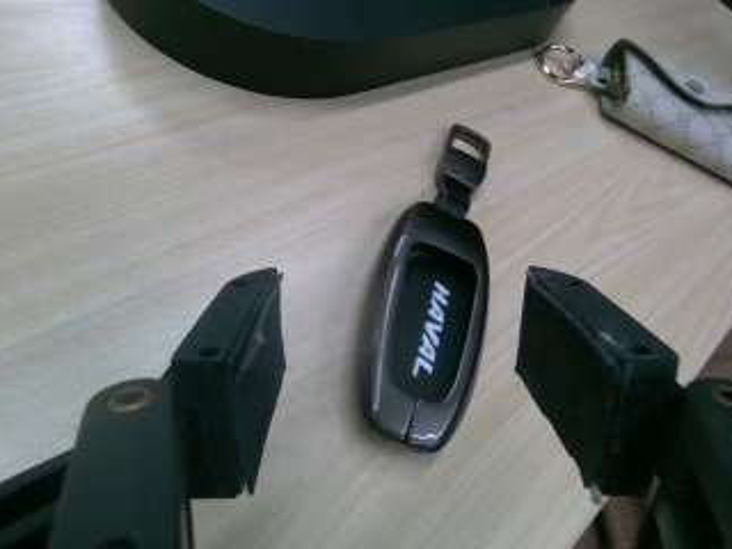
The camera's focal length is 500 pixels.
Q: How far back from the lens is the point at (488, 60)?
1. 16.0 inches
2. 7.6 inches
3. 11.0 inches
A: 3
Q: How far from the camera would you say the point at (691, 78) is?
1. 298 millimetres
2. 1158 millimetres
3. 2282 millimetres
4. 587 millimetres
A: 1
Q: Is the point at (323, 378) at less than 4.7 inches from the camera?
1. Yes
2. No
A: 2
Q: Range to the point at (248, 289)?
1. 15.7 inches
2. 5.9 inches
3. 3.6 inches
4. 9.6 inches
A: 3
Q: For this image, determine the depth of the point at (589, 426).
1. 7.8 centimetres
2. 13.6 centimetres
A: 1
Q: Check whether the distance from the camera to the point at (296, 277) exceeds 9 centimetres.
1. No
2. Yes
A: 2
